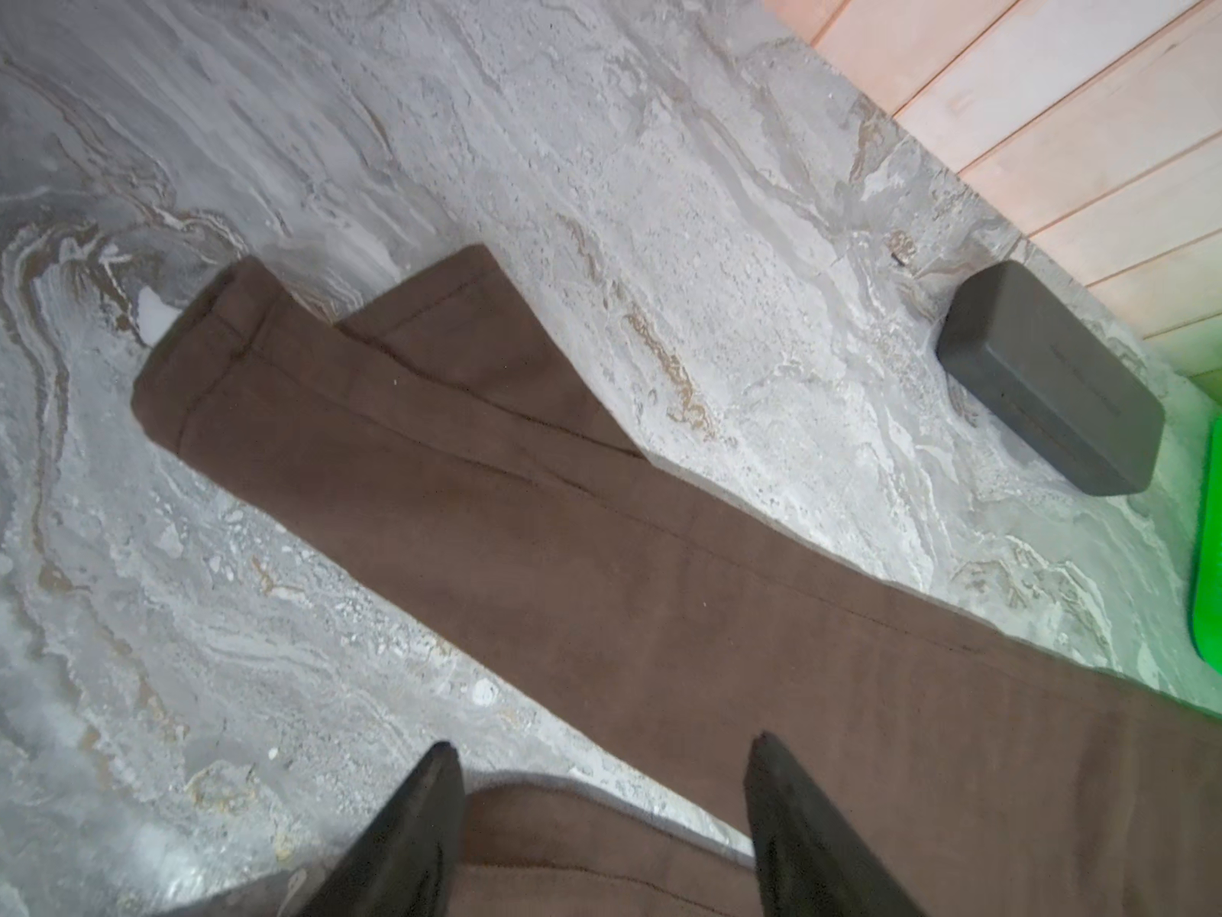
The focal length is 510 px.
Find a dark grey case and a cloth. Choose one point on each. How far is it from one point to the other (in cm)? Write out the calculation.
Dark grey case: pixel (1017, 348), depth ≈ 29.1 cm
Cloth: pixel (1032, 788), depth ≈ 30.8 cm
Difference across the image ≈ 24.3 cm
Depth difference = 30.8 - 29.1 = 1.7 cm
Total distance = √(difference across the image² + depth difference²) = √(24.3² + 1.7²) = 24.4 cm
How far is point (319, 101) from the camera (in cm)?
21.5
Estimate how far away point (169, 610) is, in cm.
18.3
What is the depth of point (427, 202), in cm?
22.5
